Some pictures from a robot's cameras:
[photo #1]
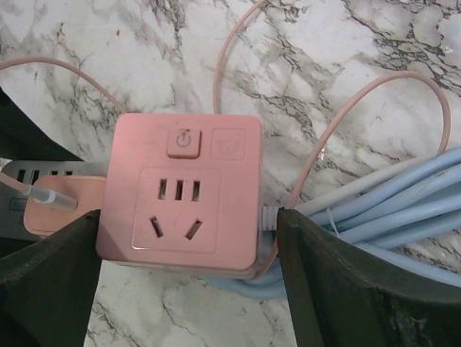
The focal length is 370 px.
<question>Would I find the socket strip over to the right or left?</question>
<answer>left</answer>
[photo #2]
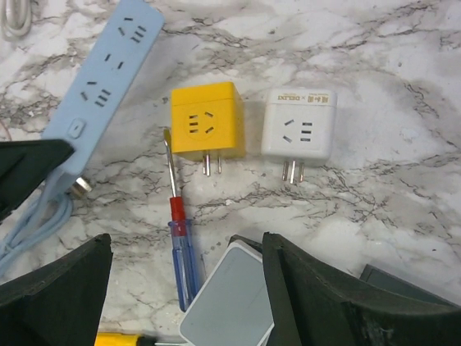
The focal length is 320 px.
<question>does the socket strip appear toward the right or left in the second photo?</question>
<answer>left</answer>
